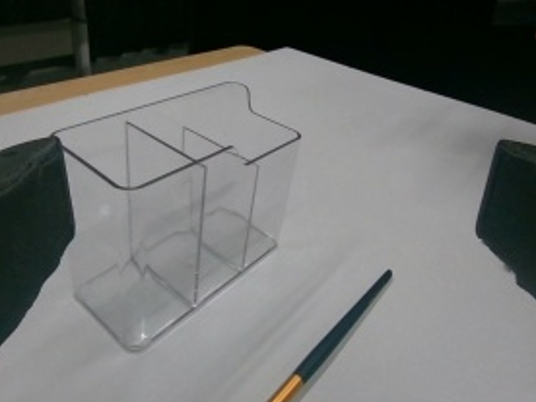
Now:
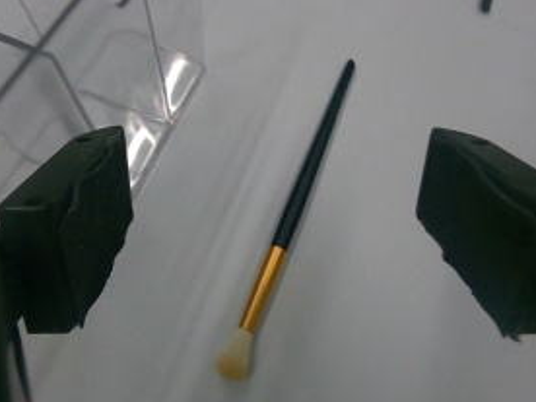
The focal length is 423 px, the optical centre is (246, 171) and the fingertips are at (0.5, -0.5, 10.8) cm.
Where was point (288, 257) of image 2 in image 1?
[305, 391]
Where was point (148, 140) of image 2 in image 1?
[221, 277]
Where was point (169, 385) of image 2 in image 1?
out of view
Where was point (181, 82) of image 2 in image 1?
[257, 248]
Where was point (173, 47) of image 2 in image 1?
[260, 226]
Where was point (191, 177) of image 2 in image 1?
[243, 310]
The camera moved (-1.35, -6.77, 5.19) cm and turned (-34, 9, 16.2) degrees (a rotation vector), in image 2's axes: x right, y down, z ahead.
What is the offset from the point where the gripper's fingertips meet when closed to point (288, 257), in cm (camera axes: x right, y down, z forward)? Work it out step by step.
Same point in image 1: (305, 391)
Lens distortion: small
Without the rotation = (305, 391) rotated by (34, -9, -16.2) degrees = (253, 111)
Shift in y = 111 - 257 = -146 px
Pixels from centre = 111 - 171 = -60 px
Depth = (focal length * move down - pixels from centre * move ahead) / shift = (423 * (-6.77) - (-60) * 5.19) / (-146) = (-2863.71 - (-311.4)) / (-146) = -2552.31 / (-146) = 17.5 cm
Right of the camera = (x - centre x) * depth / focal length = (288 - 246) * 17.5 / 423 = 1.7 cm
Down from the camera = (y - centre y) * depth / focal length = (257 - 171) * 17.5 / 423 = 3.6 cm
Offset = (right, down, depth) - fingertips = (1.7, 3.6, 17.5) - (0.5, -0.5, 10.8) = (1.2, 4.1, 6.7) cm
Is that point where the fingertips would close? no
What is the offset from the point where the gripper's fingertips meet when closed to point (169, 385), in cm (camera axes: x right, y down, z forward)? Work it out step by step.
Same point in image 1: out of view, so can't triangulate
Depth: about 15.6 cm
Right of the camera = (x - centre x) * depth / focal length = (169 - 246) * 15.6 / 423 = -2.8 cm
Down from the camera = (y - centre y) * depth / focal length = (385 - 171) * 15.6 / 423 = 7.9 cm
Offset = (right, down, depth) - fingertips = (-2.8, 7.9, 15.6) - (0.5, -0.5, 10.8) = (-3.3, 8.4, 4.8) cm
Is that point where the fingertips would close? no
